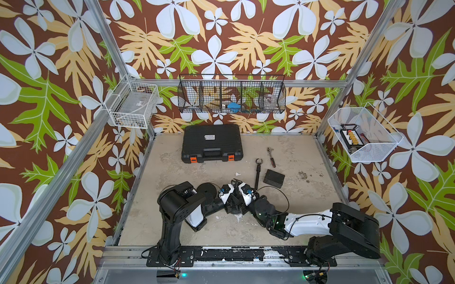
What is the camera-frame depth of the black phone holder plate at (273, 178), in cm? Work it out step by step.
Real size: about 10.5 cm
Opposite edges: (264, 175), (282, 182)
Size in pixels = sqrt((282 - 264)^2 + (182 - 175)^2) = 19 px
Focal length: about 170 px
Distance = focal length * real size / size in pixels = 170 * 10.5 / 19 = 93.9 cm
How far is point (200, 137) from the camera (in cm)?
112.1
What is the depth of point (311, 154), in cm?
113.3
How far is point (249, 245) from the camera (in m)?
0.79
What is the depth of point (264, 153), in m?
1.12
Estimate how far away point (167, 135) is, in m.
1.27
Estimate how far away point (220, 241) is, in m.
0.80
